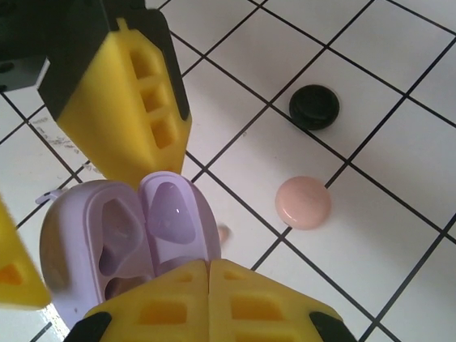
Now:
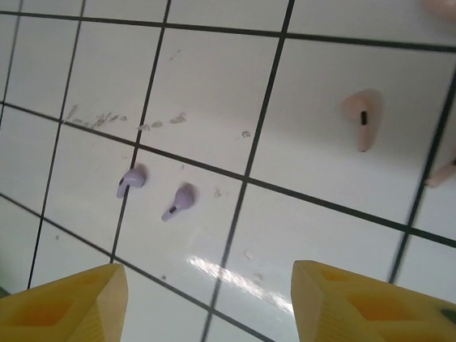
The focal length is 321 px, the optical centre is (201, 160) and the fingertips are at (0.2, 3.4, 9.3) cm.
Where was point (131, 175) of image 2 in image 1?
[56, 193]
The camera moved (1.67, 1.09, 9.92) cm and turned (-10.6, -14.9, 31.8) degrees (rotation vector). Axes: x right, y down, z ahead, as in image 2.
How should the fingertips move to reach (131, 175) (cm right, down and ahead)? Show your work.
Same point in image 1: (56, 193)
Lens distortion: small
With the camera's turn undone = (56, 193) rotated by (10.6, 14.9, -31.8) degrees = (165, 180)
Parallax in x = 165 − 131 = 34 px
Pixels from centre = 165 − 201 = -36 px
Depth = (focal length × move right − pixels from centre × move ahead) ÷ parallax = (321 × 1.67 − (-36) × 9.92) ÷ 34 = (536.07 − (-357.12)) ÷ 34 = 893.19 ÷ 34 = 26.3 cm
Right of the camera = (x − centre x) × depth ÷ focal length = (131 − 201) × 26.3 ÷ 321 = -5.7 cm
Down from the camera = (y − centre y) × depth ÷ focal length = (175 − 160) × 26.3 ÷ 321 = 1.2 cm
Offset = (right, down, depth) − fingertips = (-5.7, 1.2, 26.3) − (0.2, 3.4, 9.3) = (-5.9, -2.2, 17.0) cm
Between the fingers? no
